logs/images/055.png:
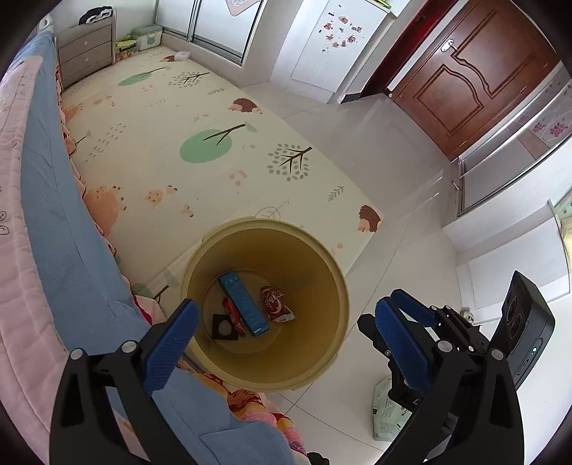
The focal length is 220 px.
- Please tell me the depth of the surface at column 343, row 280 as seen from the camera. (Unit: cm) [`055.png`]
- 38.0 centimeters.
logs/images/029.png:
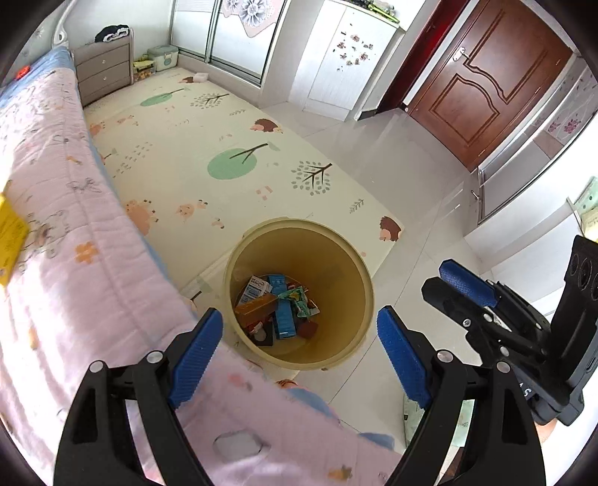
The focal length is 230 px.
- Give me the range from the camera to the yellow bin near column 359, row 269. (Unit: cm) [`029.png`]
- 46.0 centimeters.
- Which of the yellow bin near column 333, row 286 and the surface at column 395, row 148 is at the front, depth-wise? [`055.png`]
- The yellow bin near column 333, row 286.
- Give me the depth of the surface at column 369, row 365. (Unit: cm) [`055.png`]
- 62.2 centimeters.
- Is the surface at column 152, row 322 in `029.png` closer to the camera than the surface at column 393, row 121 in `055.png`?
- Yes.
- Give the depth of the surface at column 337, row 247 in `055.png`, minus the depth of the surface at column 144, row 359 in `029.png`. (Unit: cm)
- 67.8 centimeters.
